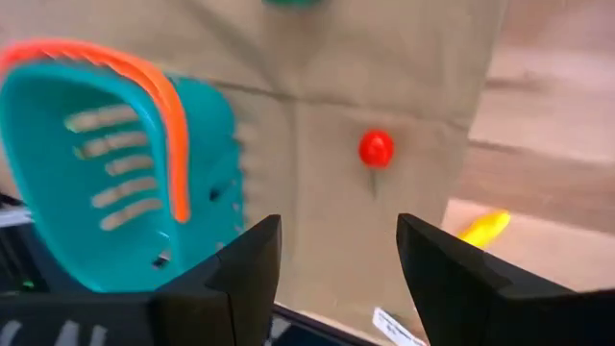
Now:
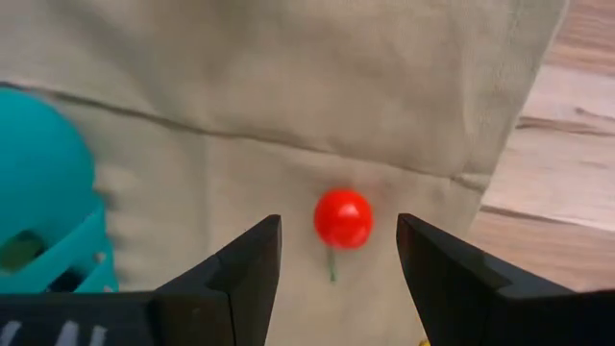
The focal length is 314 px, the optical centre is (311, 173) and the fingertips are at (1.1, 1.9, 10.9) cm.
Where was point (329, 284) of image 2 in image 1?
[372, 199]
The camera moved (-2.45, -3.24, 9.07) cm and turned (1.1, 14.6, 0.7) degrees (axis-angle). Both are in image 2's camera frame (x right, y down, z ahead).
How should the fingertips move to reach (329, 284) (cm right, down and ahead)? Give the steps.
In image 1: (372, 199)
Lens distortion: small
With the camera's turn undone = (372, 199) rotated by (-1.1, -14.6, -0.7) degrees = (292, 204)
Parallax in y = 204 - 284 = -80 px
Pixels from centre = 204 - 173 = 31 px
Depth = (focal length · move down - pixels from centre · move ahead) / parallax = (314 · (-3.24) - 31 · 9.07) / (-80) = (-1017.36 - 281.17) / (-80) = -1298.53 / (-80) = 16.2 cm
Right of the camera = (x - centre x) · depth / focal length = (329 - 311) · 16.2 / 314 = 0.9 cm
Down from the camera = (y - centre y) · depth / focal length = (284 - 173) · 16.2 / 314 = 5.7 cm
Offset = (right, down, depth) - fingertips = (0.9, 5.7, 16.2) - (1.1, 1.9, 10.9) = (-0.2, 3.8, 5.3) cm
Between the fingers? no
